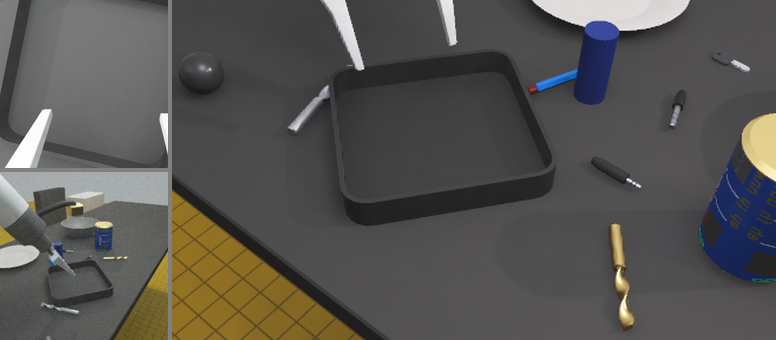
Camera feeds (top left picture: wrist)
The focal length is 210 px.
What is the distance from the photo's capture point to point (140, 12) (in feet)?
0.687

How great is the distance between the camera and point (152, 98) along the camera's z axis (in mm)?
209

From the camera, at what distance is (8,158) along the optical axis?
236mm

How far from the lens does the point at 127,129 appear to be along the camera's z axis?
0.699ft

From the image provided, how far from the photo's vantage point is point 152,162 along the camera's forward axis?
0.688ft

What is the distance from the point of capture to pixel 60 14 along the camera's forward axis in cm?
22.2

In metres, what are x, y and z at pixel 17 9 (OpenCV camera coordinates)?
(-0.063, -0.070, 0.202)

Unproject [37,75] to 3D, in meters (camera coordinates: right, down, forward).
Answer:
(-0.049, -0.009, 0.226)

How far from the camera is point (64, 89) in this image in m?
0.222

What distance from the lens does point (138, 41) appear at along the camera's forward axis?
210 millimetres

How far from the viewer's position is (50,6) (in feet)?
0.731

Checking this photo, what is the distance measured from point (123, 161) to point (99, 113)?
55mm

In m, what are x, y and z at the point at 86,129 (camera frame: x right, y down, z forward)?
(0.002, 0.047, 0.219)
